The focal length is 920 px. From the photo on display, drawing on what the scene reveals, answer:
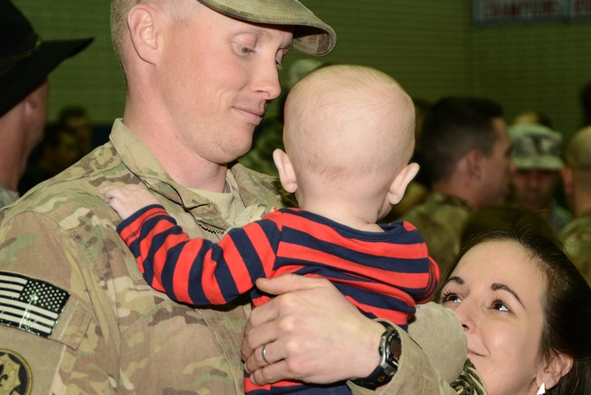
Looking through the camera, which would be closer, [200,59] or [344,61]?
[200,59]

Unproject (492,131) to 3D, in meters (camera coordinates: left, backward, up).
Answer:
(-1.03, -4.80, 0.34)

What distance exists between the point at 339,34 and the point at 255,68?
823 cm

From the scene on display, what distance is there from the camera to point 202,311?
166 centimetres

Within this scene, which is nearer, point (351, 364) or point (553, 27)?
point (351, 364)

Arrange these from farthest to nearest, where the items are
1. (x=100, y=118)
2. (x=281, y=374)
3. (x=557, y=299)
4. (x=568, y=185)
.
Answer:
1. (x=100, y=118)
2. (x=568, y=185)
3. (x=557, y=299)
4. (x=281, y=374)

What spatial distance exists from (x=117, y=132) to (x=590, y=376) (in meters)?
1.39

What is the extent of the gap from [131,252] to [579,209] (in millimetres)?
3393

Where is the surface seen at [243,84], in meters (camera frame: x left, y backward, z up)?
(0.10, -1.77, 0.22)

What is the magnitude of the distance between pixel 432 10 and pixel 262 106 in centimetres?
950

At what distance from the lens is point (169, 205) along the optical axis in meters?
1.76

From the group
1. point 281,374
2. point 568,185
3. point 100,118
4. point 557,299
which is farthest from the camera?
point 100,118

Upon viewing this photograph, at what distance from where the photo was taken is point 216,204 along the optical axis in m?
1.83

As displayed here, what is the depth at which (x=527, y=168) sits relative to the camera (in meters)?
5.66

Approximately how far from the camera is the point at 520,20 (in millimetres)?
10901

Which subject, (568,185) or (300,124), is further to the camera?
(568,185)

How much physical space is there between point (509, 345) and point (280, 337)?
982 millimetres

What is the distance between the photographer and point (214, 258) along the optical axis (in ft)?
4.98

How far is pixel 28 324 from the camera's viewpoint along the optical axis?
4.69ft

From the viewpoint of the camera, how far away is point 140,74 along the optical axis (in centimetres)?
182

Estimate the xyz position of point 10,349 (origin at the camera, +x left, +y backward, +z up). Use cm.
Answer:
(44, -143, -24)

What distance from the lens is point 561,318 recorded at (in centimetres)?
238

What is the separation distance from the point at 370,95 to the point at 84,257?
0.56 m
